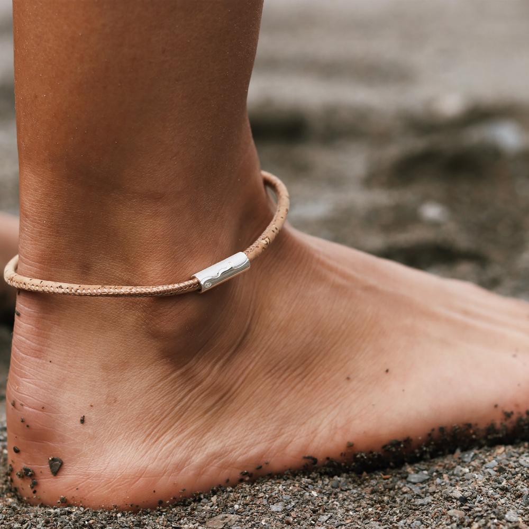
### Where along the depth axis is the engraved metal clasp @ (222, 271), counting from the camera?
33.9cm

